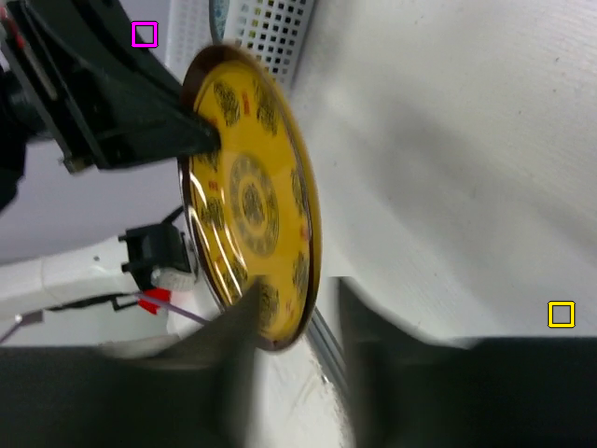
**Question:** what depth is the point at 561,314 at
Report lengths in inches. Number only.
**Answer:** 8.0

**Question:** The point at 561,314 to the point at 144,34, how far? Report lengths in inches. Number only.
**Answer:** 26.2

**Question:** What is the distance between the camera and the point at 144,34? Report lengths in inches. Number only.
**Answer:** 23.2

